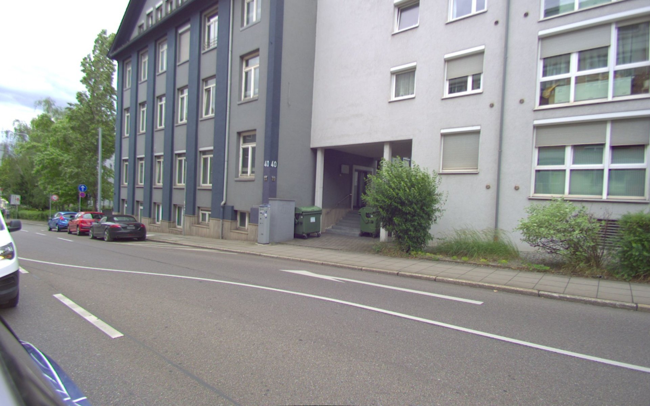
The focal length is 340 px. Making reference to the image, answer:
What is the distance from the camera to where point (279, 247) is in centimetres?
1370

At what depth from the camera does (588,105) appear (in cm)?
979

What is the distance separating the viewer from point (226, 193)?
1734 centimetres

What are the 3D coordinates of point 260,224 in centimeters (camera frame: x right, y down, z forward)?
(-254, 92, 1437)

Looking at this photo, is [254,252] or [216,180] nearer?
[254,252]

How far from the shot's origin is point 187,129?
19.8 meters

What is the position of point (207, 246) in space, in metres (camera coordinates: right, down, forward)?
(-4.98, 1.91, 14.98)

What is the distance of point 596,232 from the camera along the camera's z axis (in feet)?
25.4

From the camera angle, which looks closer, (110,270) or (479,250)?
(110,270)

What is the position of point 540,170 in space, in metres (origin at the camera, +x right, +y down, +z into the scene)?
(7.30, -1.01, 11.18)

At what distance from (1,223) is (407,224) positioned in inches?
369

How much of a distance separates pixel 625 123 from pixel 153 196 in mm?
24268

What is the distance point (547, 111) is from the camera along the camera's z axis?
413 inches

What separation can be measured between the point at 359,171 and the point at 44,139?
4883 centimetres

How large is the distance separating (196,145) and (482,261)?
15898 mm

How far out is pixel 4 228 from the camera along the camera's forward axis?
5.31m

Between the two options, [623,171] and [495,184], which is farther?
[495,184]

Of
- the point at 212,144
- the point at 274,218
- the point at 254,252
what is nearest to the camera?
the point at 254,252

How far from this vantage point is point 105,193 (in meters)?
36.7

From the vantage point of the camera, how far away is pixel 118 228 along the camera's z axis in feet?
55.0

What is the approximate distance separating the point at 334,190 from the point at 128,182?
708 inches

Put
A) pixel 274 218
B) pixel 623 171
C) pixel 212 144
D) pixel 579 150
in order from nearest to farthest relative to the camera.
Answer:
pixel 623 171 < pixel 579 150 < pixel 274 218 < pixel 212 144

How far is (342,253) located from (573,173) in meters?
7.51
